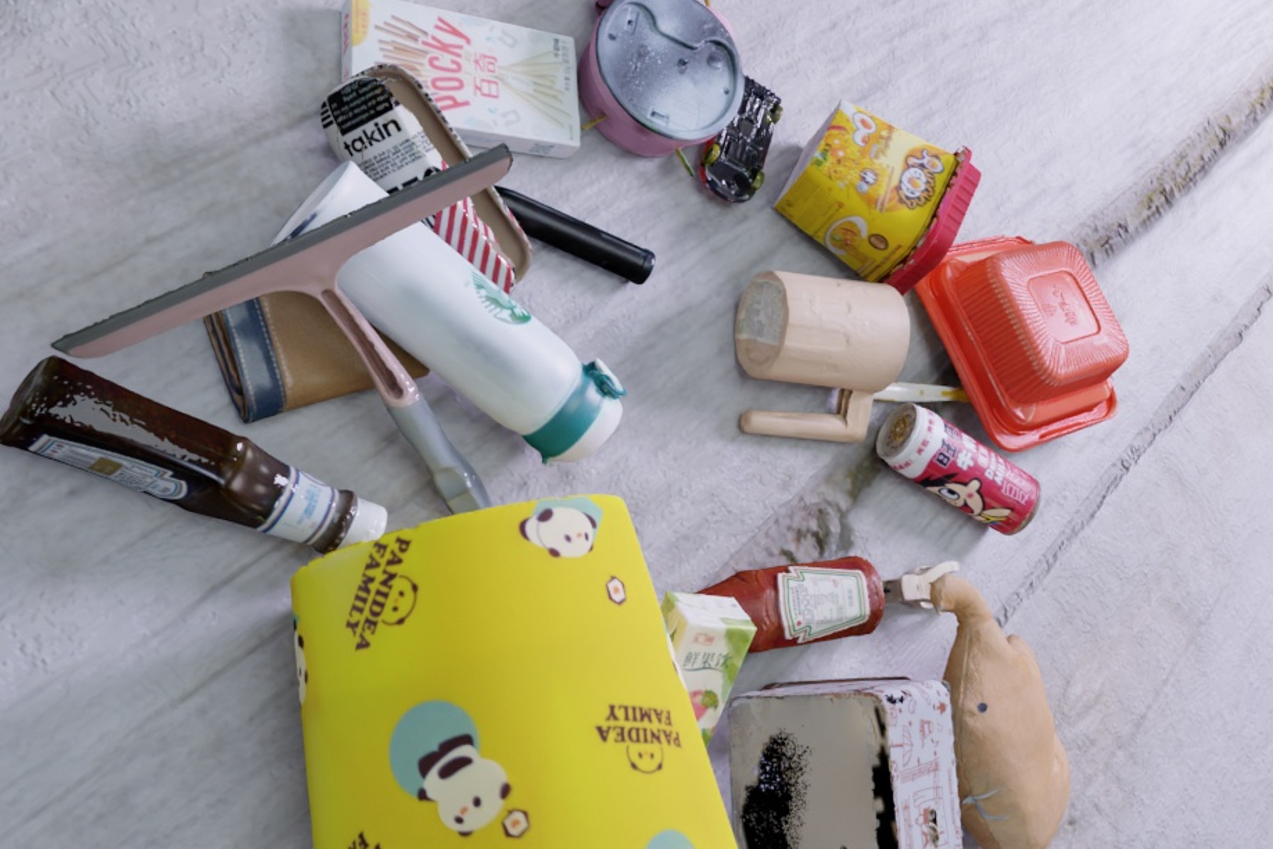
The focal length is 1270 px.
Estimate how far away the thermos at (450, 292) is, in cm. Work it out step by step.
Opposite edges: (306, 199), (608, 440)
Physical span parallel to the image plane ≈ 23.3 cm
Span in the image = sqrt((608 - 306)^2 + (440 - 199)^2) = 386 px
Depth = focal length * physical span / span in the image = 1270 * 23.3 / 386 = 76.7 cm
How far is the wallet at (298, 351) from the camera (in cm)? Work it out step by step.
Opposite edges: (220, 374), (343, 333)
Physical span parallel to the image plane ≈ 7.7 cm
Span in the image = sqrt((343 - 220)^2 + (374 - 333)^2) = 130 px
Depth = focal length * physical span / span in the image = 1270 * 7.7 / 130 = 75.2 cm
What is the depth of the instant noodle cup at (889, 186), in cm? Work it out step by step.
Opposite edges: (804, 149), (957, 234)
Physical span parallel to the image plane ≈ 13.6 cm
Span in the image = sqrt((957 - 804)^2 + (234 - 149)^2) = 175 px
Depth = focal length * physical span / span in the image = 1270 * 13.6 / 175 = 98.7 cm
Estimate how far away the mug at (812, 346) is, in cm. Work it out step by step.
Opposite edges: (734, 349), (909, 349)
Physical span parallel to the image plane ≈ 13.0 cm
Span in the image = 909 - 734 = 175 px
Depth = focal length * physical span / span in the image = 1270 * 13.0 / 175 = 94.3 cm
